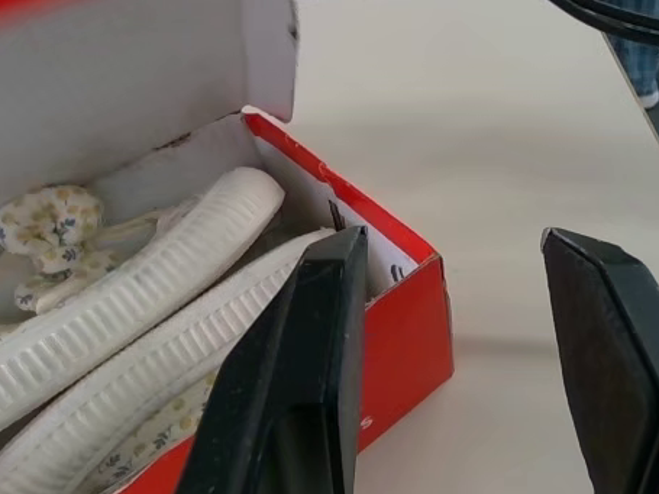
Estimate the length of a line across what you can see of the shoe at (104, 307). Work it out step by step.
Actual size ~ 2.7 cm
Edge pixels: (90, 287), (129, 343)
Size in pixels = sqrt((129 - 90)**2 + (343 - 287)**2) = 68 px
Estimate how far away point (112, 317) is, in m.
0.215
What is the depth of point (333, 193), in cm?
24.6
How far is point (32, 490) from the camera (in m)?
0.192
